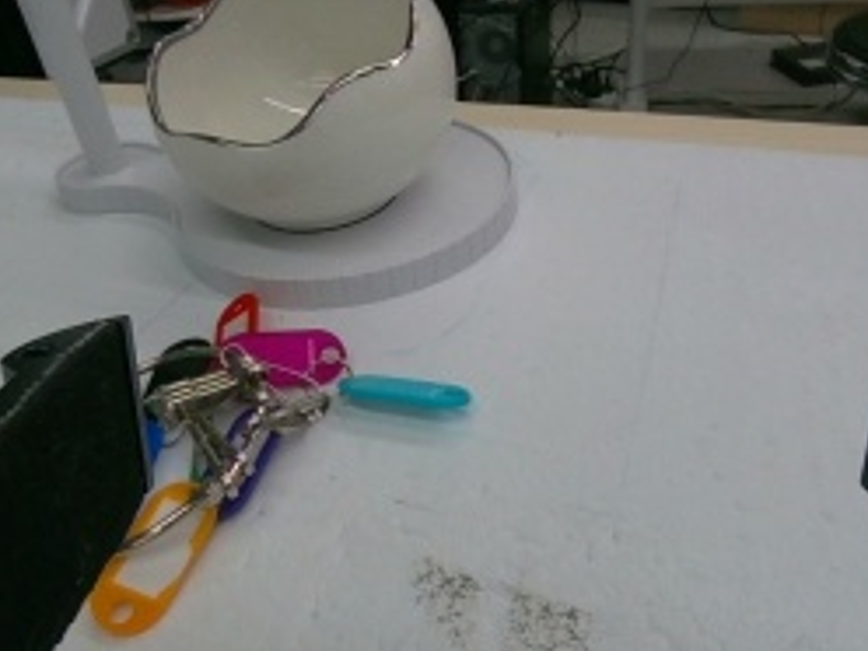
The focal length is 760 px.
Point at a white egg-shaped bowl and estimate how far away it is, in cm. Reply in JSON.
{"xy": [302, 78], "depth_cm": 38.2}
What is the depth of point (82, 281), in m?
0.356
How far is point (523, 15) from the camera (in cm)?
169.3
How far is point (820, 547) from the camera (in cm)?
20.9
